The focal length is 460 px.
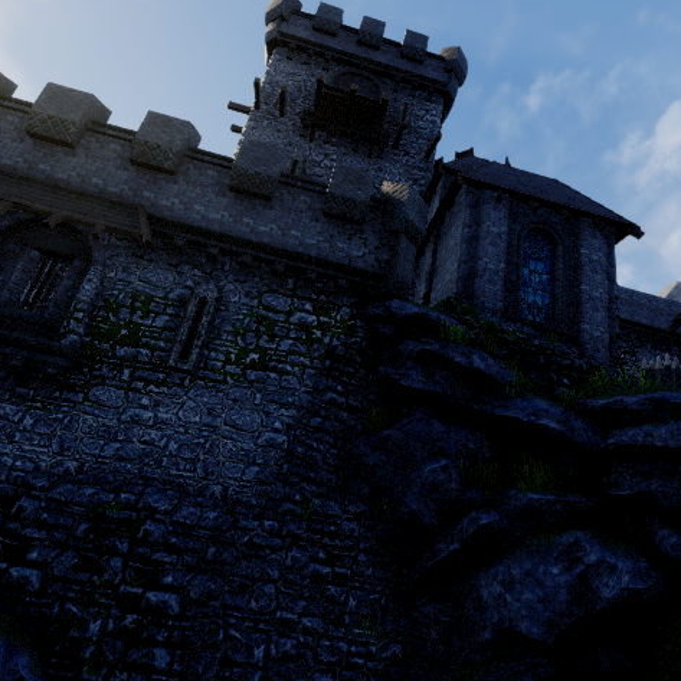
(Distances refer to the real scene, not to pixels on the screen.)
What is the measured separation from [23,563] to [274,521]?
538cm

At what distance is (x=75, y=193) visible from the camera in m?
13.6

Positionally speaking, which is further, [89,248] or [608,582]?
[89,248]

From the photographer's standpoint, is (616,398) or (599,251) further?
(599,251)

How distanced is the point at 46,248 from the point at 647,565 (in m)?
17.0

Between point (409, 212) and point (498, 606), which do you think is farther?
point (409, 212)

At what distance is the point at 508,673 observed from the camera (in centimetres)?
878

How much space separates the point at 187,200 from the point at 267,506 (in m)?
9.16

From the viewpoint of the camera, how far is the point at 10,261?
44.9 ft

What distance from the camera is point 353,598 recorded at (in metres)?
11.2

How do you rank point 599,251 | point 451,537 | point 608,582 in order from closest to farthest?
point 608,582 → point 451,537 → point 599,251

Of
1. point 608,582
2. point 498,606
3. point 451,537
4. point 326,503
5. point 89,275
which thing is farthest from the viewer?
point 89,275

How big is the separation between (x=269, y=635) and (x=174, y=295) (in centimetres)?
896

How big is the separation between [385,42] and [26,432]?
83.7ft

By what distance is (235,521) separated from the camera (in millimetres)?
11847

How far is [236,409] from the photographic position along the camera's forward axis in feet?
42.2

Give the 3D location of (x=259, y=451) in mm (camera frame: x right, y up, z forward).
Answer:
(-2090, -2894, 12602)

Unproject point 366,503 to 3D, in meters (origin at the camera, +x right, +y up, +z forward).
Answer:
(0.71, -4.13, 12.09)

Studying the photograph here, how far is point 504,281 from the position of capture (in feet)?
49.9

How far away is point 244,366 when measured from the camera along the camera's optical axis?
1325 centimetres

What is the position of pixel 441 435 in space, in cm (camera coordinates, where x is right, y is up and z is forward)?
(269, -246, 1213)

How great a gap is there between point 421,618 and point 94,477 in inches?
334

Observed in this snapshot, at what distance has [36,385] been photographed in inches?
488
